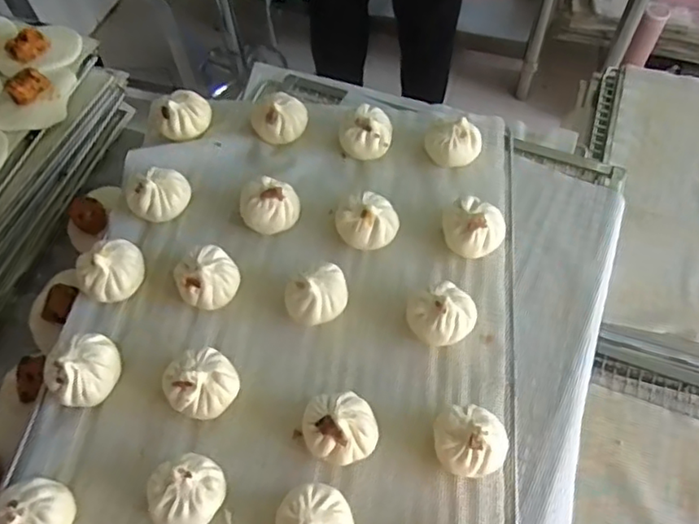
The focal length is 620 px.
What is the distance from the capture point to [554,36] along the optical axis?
1723 mm

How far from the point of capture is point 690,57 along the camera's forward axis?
5.594 feet

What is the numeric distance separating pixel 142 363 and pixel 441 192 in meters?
0.32

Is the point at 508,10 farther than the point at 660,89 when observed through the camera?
Yes

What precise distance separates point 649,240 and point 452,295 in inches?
11.75

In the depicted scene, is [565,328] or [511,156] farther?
[511,156]

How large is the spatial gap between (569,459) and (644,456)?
0.354 ft

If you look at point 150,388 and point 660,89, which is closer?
point 150,388

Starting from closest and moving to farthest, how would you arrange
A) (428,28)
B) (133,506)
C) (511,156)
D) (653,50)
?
(133,506) → (511,156) → (428,28) → (653,50)

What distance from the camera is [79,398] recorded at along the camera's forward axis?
1.659 ft

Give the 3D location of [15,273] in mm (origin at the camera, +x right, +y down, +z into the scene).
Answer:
(-387, 13, 738)

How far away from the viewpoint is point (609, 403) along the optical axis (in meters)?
0.58

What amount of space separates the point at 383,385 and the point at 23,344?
44.0 cm

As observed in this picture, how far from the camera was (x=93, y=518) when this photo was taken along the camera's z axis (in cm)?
47.9

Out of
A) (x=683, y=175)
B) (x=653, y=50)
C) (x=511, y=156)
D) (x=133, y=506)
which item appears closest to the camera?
(x=133, y=506)

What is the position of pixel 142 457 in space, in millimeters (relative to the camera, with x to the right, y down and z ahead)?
(-161, 153, 497)

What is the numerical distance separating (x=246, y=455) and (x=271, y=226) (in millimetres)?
203

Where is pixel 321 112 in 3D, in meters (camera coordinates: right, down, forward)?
(-0.031, -0.162, 0.672)

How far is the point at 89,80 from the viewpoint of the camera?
78.4cm

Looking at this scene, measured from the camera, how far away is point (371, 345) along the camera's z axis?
54.2 cm

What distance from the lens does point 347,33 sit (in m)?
1.47

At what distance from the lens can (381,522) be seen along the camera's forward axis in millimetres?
474

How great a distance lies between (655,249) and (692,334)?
0.350 ft
